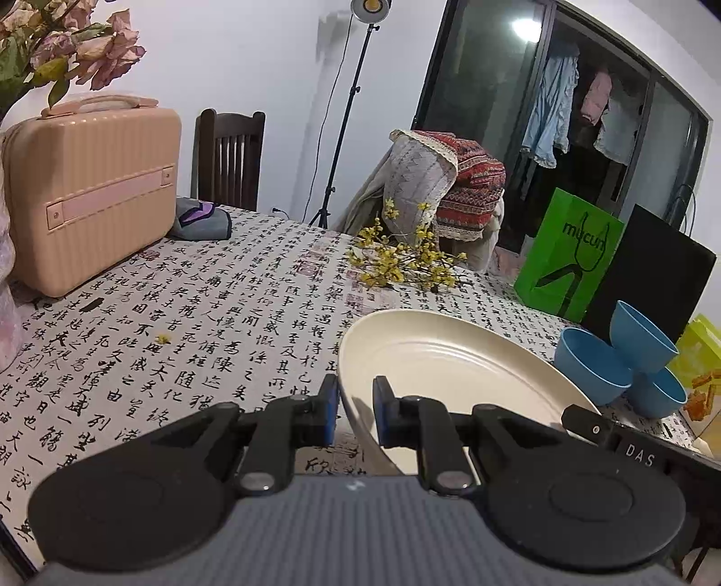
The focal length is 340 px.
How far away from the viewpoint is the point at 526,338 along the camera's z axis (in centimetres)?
57.9

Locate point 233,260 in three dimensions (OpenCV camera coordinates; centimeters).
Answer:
(-21.6, -6.9, 56.0)

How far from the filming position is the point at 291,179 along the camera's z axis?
6.040 ft

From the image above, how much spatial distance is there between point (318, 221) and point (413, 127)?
2.729 feet

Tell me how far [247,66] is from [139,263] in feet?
2.788

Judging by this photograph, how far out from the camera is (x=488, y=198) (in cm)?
117.2

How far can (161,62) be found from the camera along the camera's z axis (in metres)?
0.517

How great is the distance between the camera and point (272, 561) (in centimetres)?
3.9

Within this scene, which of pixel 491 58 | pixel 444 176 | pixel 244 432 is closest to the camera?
pixel 244 432

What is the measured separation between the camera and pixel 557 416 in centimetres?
20.9

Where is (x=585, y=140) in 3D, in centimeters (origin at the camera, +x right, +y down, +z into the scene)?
(215.6, -150.9, 238.5)

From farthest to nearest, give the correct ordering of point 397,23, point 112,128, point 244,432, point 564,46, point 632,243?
1. point 564,46
2. point 397,23
3. point 632,243
4. point 112,128
5. point 244,432

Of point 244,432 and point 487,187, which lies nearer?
point 244,432

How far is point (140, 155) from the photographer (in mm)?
400

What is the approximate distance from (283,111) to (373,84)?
1.912 feet

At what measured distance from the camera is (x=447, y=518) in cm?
4.9

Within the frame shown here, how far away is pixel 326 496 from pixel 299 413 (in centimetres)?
4.3

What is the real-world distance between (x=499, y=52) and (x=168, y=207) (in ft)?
7.221

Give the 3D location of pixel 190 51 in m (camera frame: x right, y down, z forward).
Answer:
(-0.417, -0.622, 0.591)

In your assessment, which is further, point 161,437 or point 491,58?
point 491,58

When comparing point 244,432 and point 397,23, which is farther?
point 397,23

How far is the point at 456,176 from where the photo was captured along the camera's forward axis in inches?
42.16

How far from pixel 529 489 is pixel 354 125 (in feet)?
6.356
